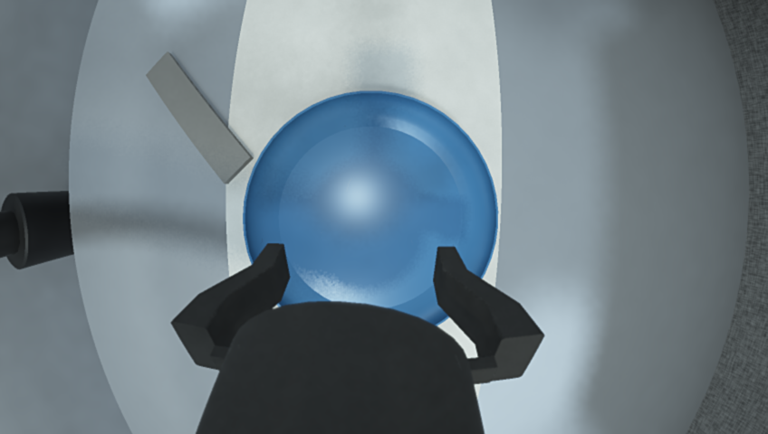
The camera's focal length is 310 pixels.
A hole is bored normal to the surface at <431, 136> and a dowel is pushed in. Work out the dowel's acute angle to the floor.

64°.

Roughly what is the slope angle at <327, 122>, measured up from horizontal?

29°.

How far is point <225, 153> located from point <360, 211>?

108 mm.

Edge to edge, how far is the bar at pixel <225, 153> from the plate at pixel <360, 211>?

13 mm.

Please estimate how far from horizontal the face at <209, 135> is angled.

0°.

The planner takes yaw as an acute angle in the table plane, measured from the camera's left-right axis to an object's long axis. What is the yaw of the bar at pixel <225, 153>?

48°.

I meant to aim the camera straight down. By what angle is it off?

8°.

